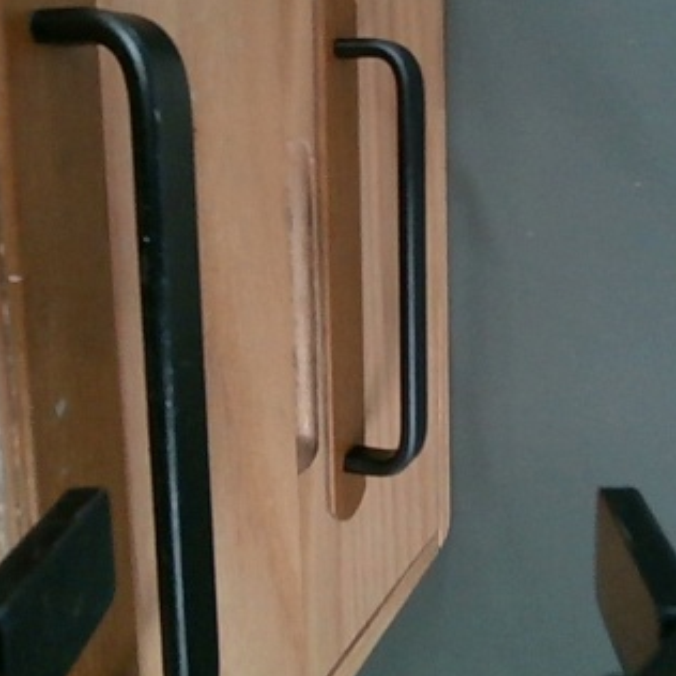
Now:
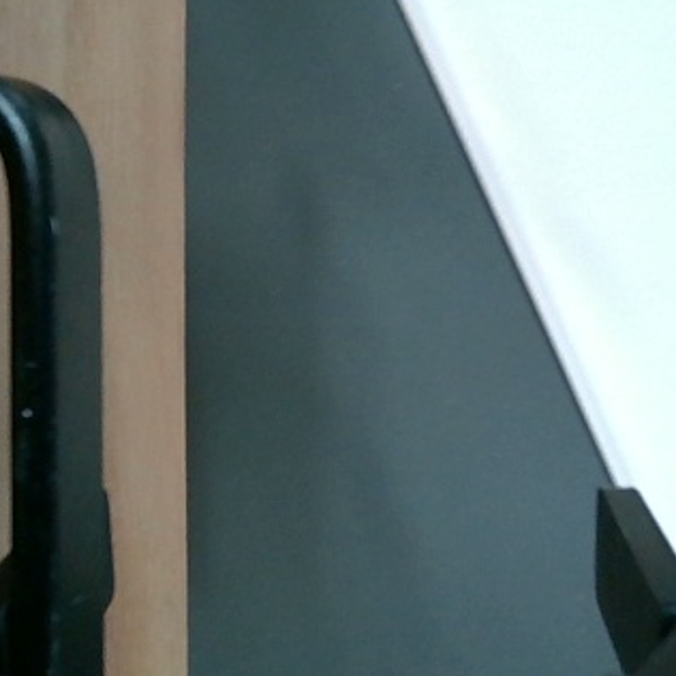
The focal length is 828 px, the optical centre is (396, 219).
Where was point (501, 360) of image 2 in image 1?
out of view
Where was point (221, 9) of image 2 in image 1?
out of view
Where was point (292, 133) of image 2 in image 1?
[666, 21]
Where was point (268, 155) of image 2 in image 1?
[639, 44]
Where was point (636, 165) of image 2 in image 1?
out of view
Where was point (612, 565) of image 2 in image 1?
on the gripper
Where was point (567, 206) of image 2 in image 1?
out of view
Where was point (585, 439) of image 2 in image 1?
out of view
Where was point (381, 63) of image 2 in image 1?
out of view
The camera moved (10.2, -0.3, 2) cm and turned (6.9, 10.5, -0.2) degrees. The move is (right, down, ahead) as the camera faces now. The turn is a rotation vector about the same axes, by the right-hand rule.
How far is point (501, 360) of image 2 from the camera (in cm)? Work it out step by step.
Same point in image 1: out of view, so can't triangulate
Depth by eye ≈ 37.1 cm
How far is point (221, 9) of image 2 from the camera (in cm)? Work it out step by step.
Same point in image 1: out of view, so can't triangulate
Depth by eye ≈ 39.3 cm
